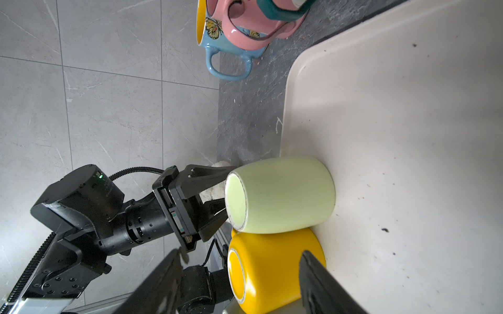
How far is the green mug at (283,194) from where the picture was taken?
About 17.4 centimeters from the camera.
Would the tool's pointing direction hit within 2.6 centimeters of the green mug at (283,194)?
No.
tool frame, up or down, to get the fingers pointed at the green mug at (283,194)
Shift down.
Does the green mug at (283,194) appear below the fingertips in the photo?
No.
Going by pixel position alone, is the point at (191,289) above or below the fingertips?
In the picture, the point at (191,289) is below the fingertips.
